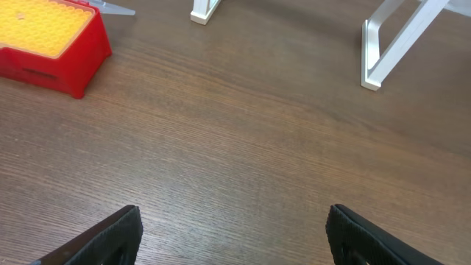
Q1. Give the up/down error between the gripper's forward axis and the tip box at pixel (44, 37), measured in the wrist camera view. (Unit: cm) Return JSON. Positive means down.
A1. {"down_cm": -4.9}

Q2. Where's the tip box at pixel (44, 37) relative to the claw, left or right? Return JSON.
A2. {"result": "left"}

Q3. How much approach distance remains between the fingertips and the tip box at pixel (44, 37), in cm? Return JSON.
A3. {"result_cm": 17.8}

